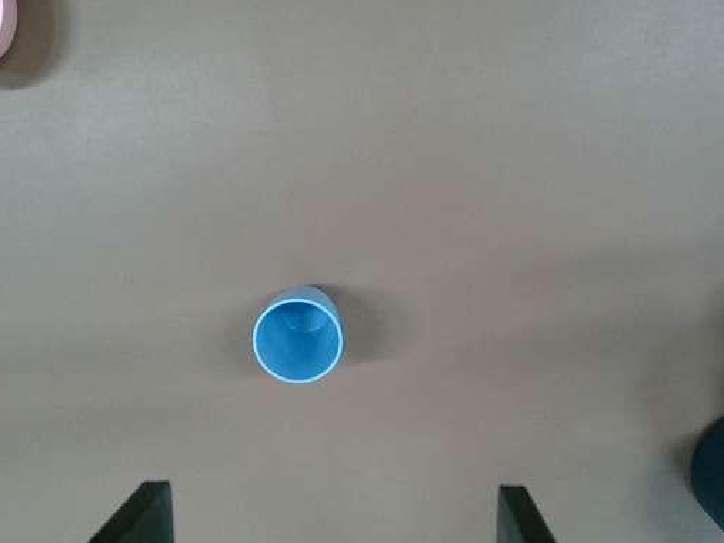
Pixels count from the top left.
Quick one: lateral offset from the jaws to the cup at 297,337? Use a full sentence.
The off-center distance of the cup at 297,337 from the gripper centerline is 6.7 centimeters left.
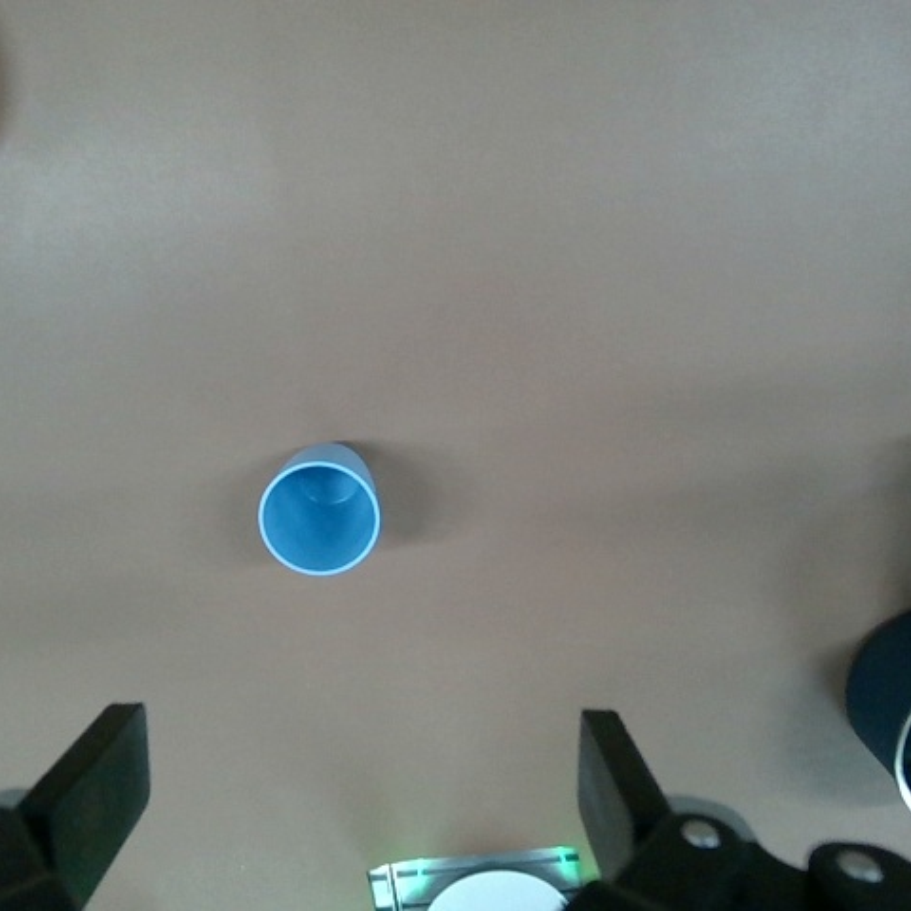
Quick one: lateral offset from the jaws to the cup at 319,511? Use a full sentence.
The off-center distance of the cup at 319,511 from the gripper centerline is 6.2 centimeters left.
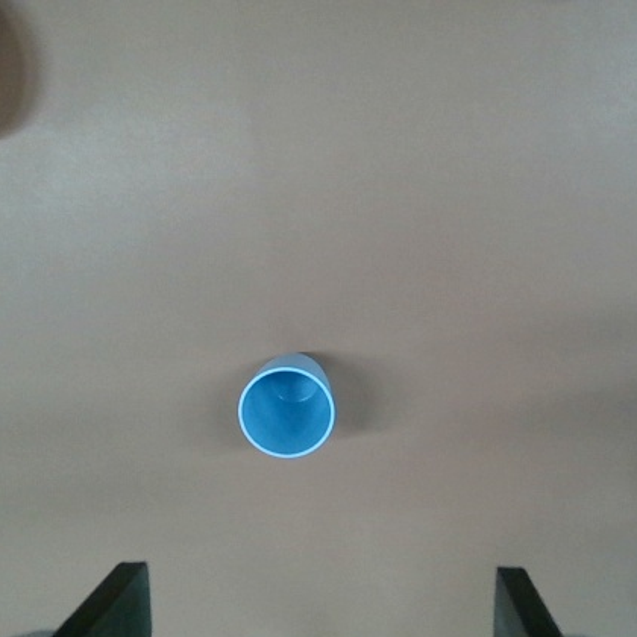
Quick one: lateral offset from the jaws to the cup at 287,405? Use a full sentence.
The off-center distance of the cup at 287,405 from the gripper centerline is 6.3 centimeters left.
